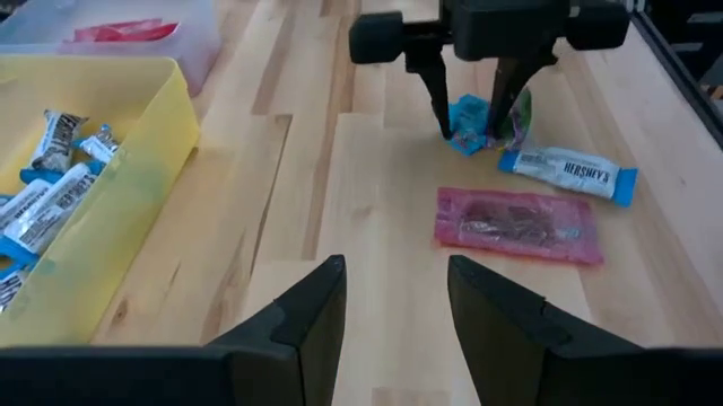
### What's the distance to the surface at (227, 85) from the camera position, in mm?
The depth is 383 mm.

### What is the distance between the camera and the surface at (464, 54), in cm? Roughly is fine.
About 21 cm from the camera.

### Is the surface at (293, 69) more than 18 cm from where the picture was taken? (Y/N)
Y

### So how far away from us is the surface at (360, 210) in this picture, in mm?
Close to 280 mm.

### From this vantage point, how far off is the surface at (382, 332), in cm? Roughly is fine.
Looks like 23 cm.

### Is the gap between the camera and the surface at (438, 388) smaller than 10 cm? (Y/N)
N

